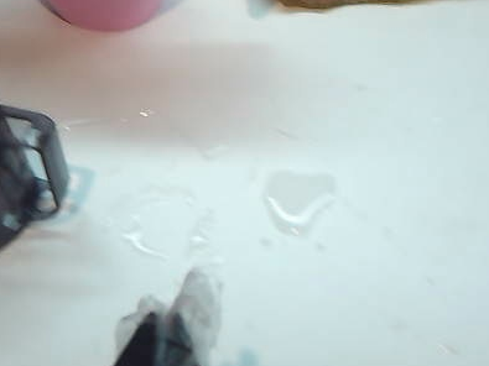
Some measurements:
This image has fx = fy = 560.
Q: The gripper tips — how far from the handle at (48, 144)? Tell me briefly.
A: 21.2 cm, roughly.
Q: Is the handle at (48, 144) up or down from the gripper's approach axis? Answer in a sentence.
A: The gripper should go down.
